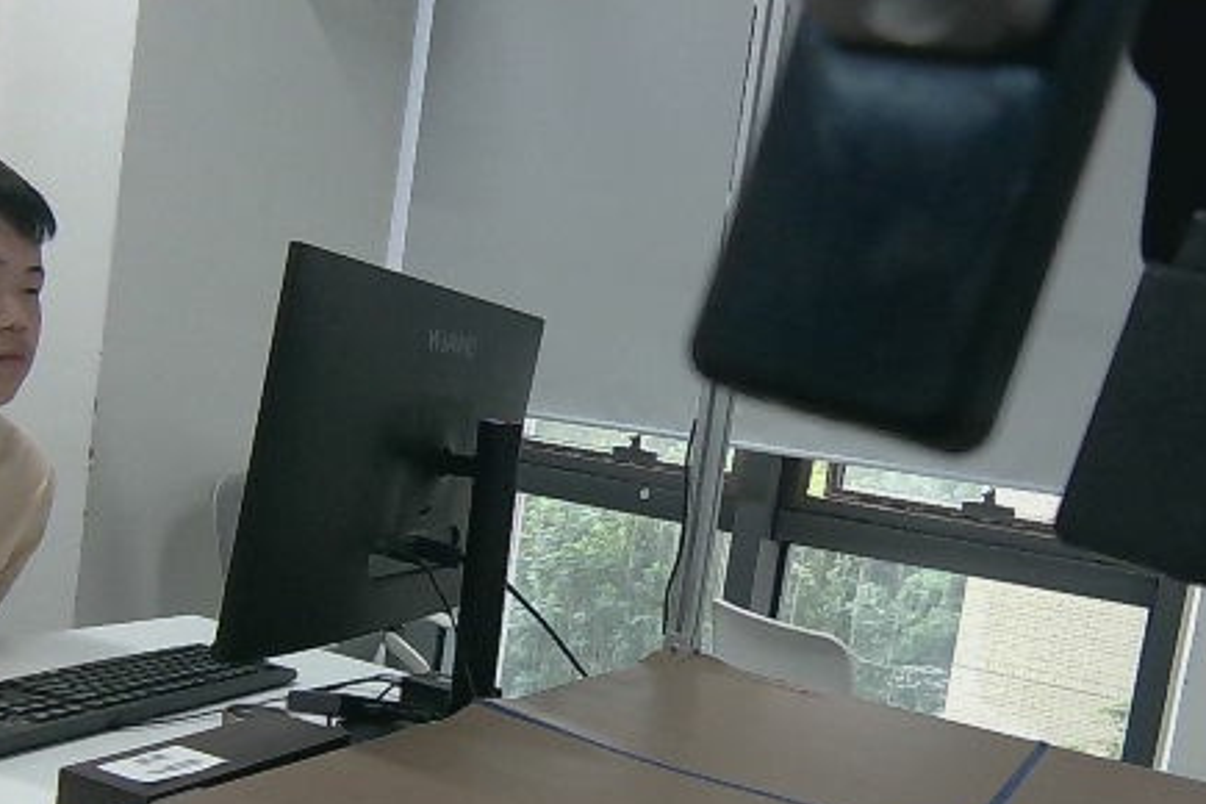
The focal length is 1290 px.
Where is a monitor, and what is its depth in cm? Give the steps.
Location: (378, 494)
Opposite edges: (358, 636), (426, 282)
Size in the image = sqrt((426 - 358)**2 + (636 - 282)**2) = 360 px
True size ~ 31.5 cm
Distance from the camera = focal length * true size / size in the image = 1290 * 31.5 / 360 = 112.9 cm
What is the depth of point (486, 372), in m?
1.28
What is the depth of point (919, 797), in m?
0.99
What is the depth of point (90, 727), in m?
1.17
